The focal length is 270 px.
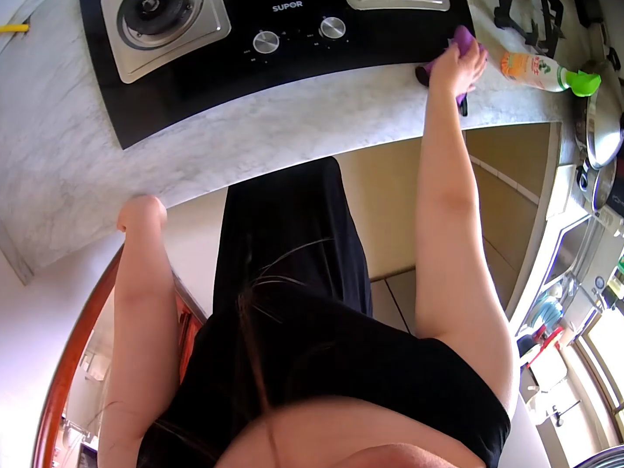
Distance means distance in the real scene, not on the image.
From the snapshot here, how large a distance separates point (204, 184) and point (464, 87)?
1.715 ft

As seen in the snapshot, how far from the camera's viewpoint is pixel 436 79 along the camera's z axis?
1.163 ft

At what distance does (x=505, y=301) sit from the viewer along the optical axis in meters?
1.14

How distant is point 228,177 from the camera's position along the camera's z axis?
0.46 meters

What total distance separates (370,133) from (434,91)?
0.479 feet

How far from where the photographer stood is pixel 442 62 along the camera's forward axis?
0.34 m

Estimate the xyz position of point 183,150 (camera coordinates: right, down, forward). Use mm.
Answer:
(-227, -152, 421)

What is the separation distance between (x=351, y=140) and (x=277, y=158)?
13.7 cm

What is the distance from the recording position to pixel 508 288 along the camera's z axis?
1.10 metres

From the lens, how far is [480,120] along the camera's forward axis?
459 mm

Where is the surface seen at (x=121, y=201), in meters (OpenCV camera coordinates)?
(-0.396, -0.074, 0.451)

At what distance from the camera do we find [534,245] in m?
0.79

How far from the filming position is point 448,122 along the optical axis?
349 mm

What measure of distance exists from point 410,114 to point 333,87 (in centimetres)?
15.3

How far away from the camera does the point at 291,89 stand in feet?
1.30

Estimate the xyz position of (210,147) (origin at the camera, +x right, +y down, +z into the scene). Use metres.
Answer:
(-0.176, -0.153, 0.429)

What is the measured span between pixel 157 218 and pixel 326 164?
0.59 m
